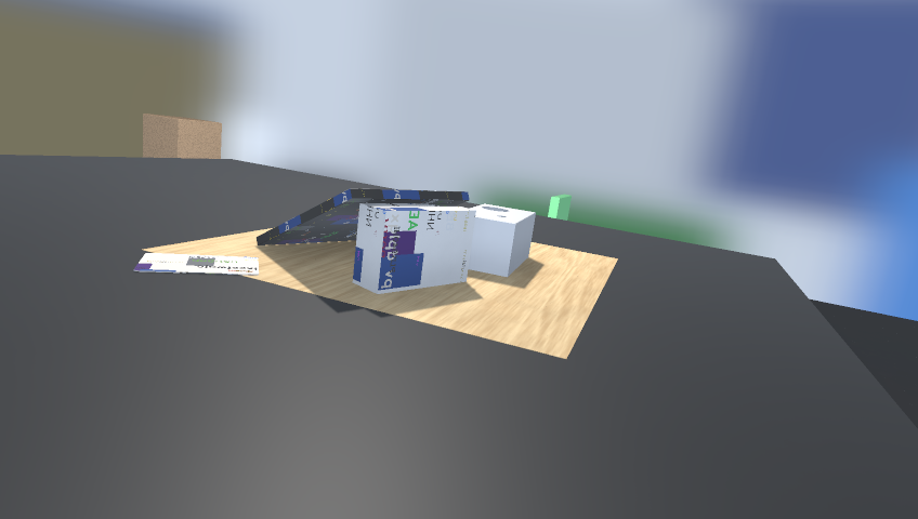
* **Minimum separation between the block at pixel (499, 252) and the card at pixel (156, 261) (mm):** 178
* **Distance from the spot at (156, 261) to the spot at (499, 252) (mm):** 293
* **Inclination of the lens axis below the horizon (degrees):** 13
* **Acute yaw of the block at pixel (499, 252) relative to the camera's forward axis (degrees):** 16
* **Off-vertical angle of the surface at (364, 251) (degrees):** 0
